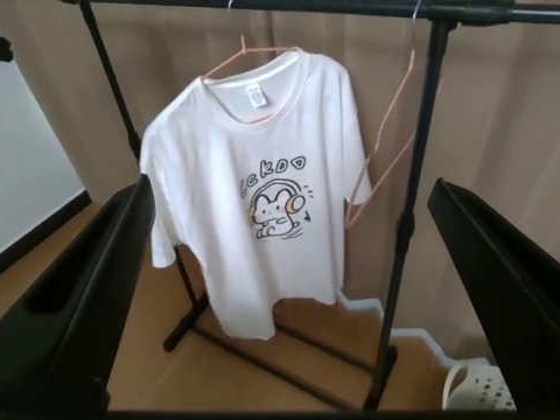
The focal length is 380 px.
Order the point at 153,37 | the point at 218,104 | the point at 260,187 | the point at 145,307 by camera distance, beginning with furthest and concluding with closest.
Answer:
the point at 145,307 > the point at 153,37 > the point at 260,187 > the point at 218,104

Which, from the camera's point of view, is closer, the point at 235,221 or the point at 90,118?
the point at 235,221

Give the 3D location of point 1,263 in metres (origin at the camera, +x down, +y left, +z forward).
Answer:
(0.264, 1.379, 1.802)

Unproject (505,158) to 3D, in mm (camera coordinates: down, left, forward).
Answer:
(-115, -501, 850)

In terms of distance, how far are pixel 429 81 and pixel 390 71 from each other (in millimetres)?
360

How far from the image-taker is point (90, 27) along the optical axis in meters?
0.848

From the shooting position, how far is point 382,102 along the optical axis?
92.0cm

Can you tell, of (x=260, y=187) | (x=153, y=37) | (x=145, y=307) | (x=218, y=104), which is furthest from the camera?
(x=145, y=307)

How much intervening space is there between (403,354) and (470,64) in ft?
3.336

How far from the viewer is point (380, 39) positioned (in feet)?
2.659

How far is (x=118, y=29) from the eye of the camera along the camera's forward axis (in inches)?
46.80

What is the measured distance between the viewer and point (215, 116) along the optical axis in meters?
0.708

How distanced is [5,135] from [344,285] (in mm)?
1651

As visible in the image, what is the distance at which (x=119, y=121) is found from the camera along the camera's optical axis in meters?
1.549

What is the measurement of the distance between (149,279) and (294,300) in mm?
685

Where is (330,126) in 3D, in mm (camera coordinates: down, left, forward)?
(-190, -116, 864)

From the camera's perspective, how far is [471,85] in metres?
0.781

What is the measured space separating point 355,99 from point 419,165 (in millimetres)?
368

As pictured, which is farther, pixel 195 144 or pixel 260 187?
pixel 260 187

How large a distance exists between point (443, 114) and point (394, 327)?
0.894m

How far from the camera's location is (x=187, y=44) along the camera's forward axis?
3.557 ft

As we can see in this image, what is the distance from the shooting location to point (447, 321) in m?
1.331

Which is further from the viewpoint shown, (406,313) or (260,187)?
(406,313)
